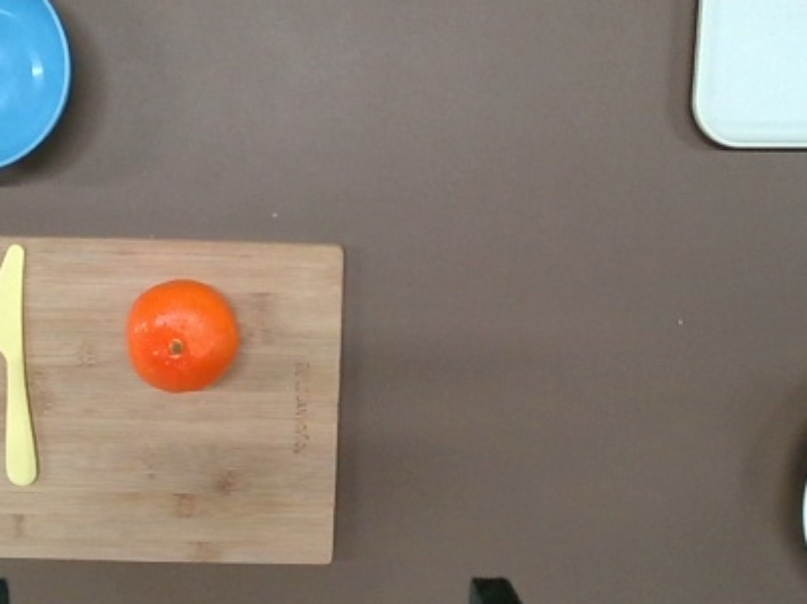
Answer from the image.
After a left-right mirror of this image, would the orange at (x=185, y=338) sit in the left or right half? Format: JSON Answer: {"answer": "right"}
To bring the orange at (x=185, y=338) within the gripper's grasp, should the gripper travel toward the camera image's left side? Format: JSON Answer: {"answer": "yes"}
